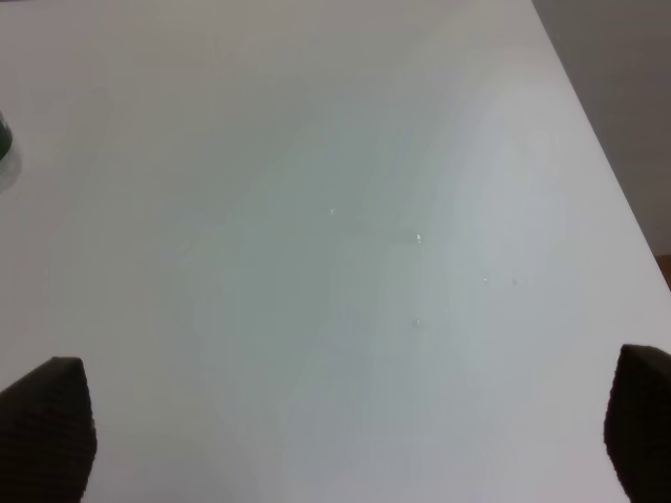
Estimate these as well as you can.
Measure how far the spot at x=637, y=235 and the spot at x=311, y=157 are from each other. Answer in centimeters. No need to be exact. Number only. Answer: 23
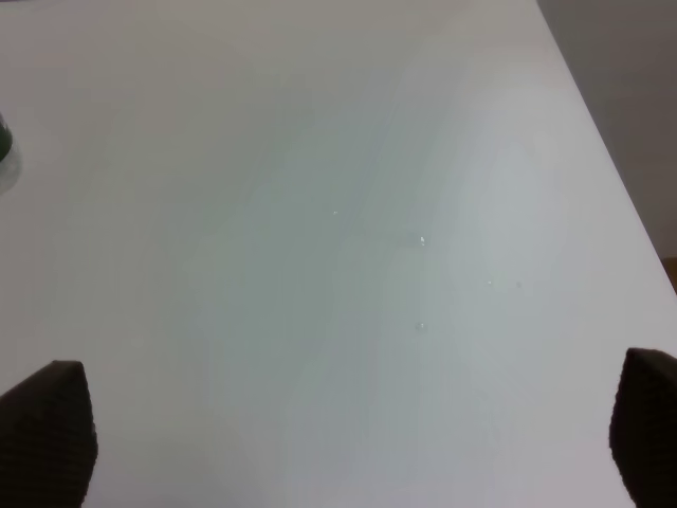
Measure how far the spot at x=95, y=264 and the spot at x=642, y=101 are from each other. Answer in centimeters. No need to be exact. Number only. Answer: 68
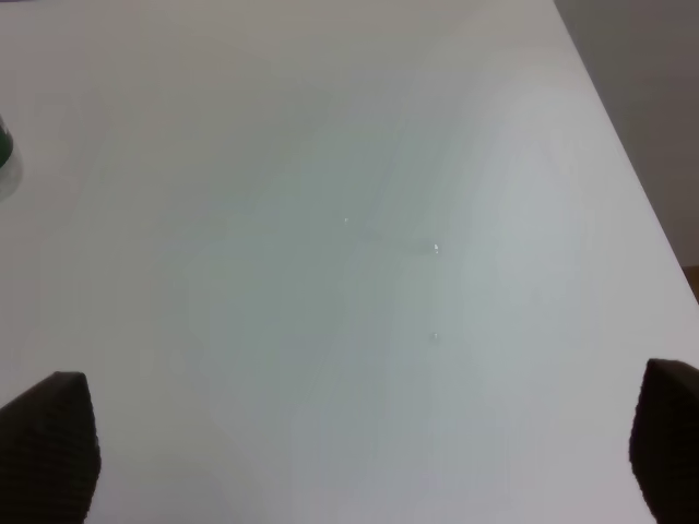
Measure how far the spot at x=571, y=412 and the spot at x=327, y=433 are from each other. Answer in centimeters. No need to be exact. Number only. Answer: 13
